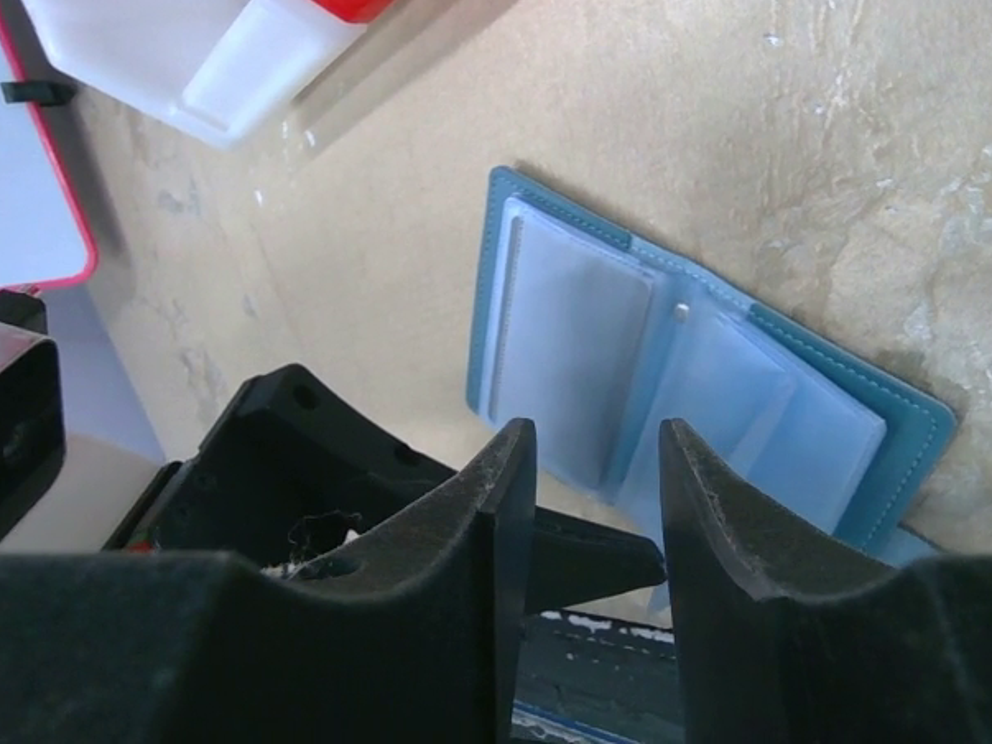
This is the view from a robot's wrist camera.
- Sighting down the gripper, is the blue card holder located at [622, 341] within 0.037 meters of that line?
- no
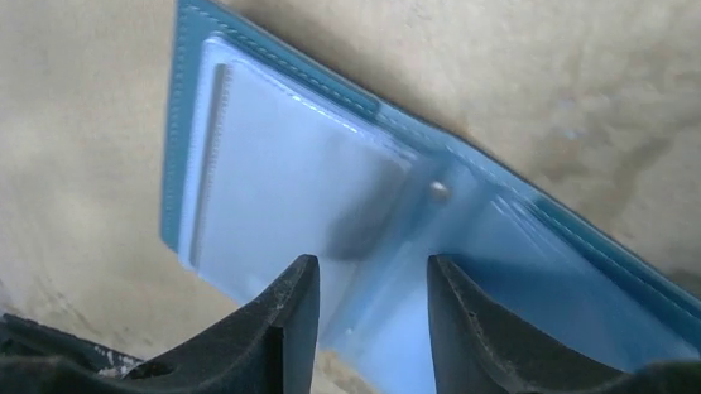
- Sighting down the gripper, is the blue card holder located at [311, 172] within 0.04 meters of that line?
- yes
